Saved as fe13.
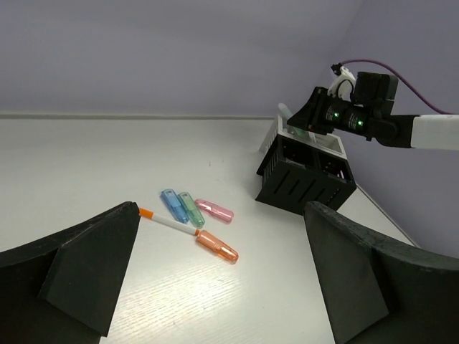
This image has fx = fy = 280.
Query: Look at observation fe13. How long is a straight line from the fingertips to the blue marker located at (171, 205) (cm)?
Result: ~42.0 centimeters
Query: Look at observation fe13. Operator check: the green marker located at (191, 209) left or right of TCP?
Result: left
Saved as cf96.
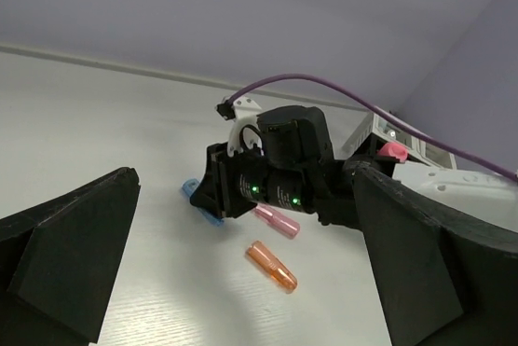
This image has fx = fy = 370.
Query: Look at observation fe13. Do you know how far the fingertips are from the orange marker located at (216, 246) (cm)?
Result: ~38.6 centimeters
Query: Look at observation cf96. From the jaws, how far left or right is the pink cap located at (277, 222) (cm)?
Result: right: 3.5 centimeters
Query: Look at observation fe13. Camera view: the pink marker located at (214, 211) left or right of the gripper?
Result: left
